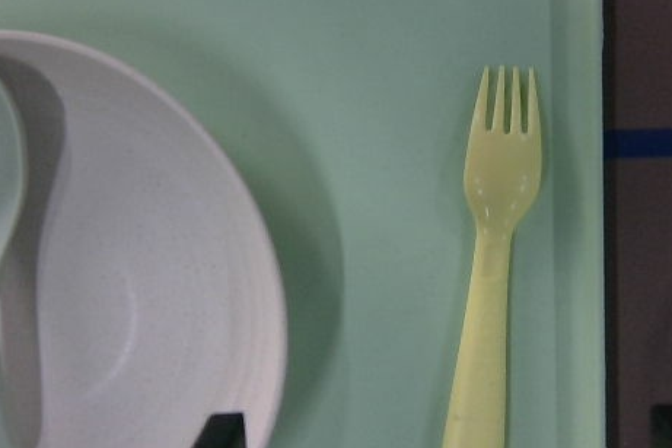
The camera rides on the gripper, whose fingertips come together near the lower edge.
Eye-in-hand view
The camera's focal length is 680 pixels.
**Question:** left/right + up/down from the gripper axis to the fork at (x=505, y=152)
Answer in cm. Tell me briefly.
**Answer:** Move the gripper 2.3 cm right and 6.1 cm up.

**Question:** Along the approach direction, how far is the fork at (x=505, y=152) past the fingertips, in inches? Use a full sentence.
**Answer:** Along the gripper's pointing direction, the fork at (x=505, y=152) lies ahead of the fingertips by 2.6 in.

